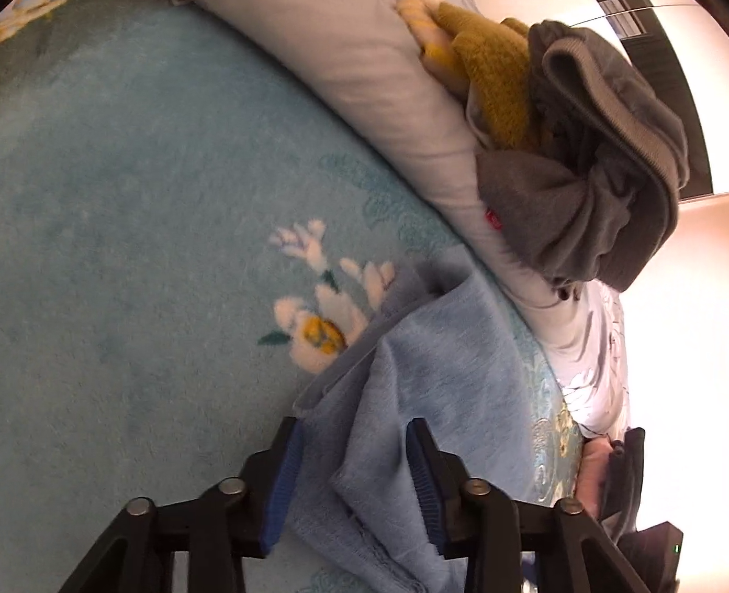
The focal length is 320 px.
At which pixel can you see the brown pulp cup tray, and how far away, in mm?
I can't find the brown pulp cup tray in this picture.

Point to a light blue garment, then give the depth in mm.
x=430, y=369, 160 mm

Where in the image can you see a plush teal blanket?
x=101, y=223

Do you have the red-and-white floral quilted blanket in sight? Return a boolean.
False

